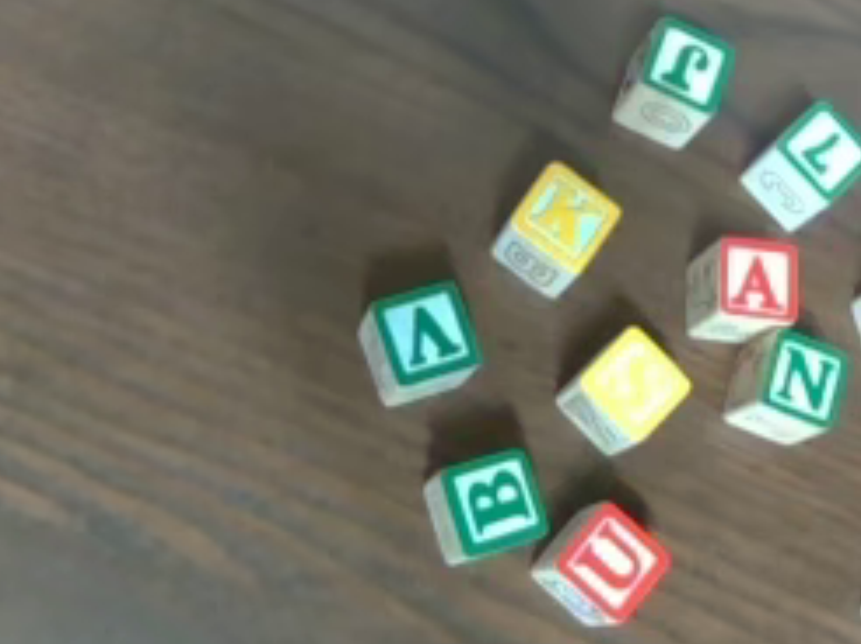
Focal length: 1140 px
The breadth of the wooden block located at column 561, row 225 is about 3.1 centimeters.
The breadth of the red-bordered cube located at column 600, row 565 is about 3.6 centimeters.
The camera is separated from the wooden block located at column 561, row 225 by 39.0 centimeters.
